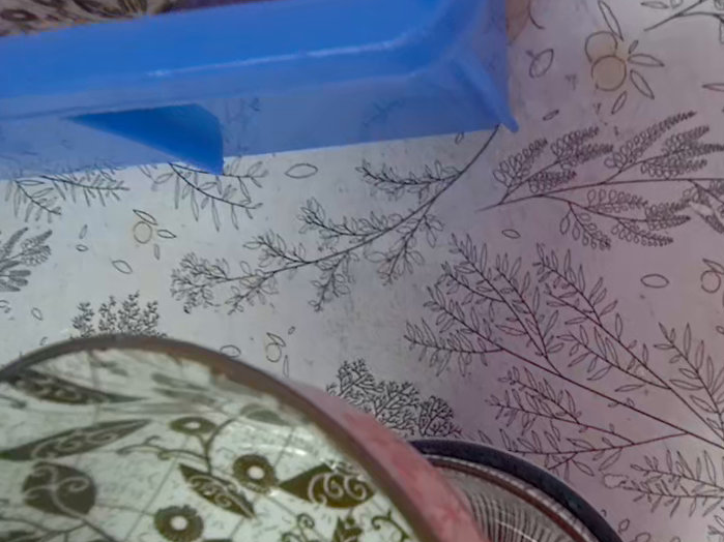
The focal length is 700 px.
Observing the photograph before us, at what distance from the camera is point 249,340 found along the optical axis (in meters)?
0.257

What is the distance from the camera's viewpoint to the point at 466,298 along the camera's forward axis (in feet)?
0.740

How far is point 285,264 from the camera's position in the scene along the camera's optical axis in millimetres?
254

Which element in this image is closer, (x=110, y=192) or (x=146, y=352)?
(x=146, y=352)

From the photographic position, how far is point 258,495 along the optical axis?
14.4 centimetres

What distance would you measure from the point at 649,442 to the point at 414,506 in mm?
143

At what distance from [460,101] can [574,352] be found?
7.8 centimetres

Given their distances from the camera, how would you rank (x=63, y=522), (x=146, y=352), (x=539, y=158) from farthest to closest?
(x=539, y=158) > (x=63, y=522) > (x=146, y=352)

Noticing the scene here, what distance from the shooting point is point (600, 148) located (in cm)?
21.1

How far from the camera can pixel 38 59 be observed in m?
0.166

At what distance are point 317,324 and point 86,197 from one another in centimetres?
10.1

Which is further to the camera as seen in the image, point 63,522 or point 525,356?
point 525,356

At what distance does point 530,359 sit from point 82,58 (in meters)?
0.134

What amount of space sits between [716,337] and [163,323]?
0.190 meters

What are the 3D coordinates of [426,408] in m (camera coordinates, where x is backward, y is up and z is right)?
(-0.228, -0.042, 0.022)

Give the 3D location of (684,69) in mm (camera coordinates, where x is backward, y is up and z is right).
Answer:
(-203, 57, 97)

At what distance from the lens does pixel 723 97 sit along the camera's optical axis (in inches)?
7.76

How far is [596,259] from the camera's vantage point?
0.208m

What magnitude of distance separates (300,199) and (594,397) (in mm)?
117

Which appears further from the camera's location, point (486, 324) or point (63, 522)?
point (486, 324)

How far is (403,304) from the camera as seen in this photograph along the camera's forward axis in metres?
0.234

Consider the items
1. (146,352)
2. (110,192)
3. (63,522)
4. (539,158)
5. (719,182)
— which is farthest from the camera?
(110,192)

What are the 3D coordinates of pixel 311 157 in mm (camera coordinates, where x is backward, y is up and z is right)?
(-252, 34, -14)
